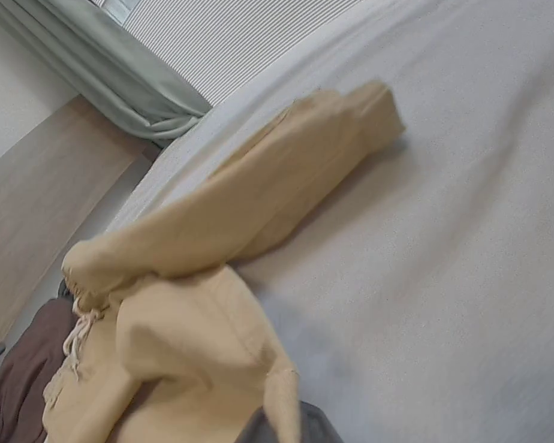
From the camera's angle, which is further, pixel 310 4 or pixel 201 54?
pixel 201 54

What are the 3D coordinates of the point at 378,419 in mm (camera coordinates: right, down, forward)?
(32, 63, 85)

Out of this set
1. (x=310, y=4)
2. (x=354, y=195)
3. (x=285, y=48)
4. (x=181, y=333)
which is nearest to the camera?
(x=181, y=333)

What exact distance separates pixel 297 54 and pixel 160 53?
0.771 m

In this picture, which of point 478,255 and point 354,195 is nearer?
point 478,255

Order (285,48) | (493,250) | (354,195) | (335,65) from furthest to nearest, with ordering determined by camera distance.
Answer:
(285,48)
(335,65)
(354,195)
(493,250)

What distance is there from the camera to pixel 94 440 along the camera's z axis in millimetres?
154

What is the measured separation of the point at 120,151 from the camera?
1.249 meters

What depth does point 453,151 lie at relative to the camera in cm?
13.8

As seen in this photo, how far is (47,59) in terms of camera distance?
106.6 centimetres

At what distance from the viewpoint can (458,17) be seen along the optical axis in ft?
0.805

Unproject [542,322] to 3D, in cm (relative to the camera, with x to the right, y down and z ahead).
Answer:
(7.6, 2.8, 6.9)

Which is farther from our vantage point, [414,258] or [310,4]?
[310,4]

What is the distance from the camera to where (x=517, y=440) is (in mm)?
55

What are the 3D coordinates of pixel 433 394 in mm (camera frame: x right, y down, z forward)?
(47, 52, 79)

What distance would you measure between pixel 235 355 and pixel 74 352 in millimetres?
352

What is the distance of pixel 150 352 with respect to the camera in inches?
6.23

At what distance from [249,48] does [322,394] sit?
129.4 cm

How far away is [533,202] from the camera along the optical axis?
0.092m

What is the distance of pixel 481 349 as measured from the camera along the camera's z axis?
3.06 inches

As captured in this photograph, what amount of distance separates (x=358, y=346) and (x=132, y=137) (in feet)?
4.753

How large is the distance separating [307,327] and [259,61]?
1.260m

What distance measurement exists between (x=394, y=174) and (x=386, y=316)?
0.269 ft
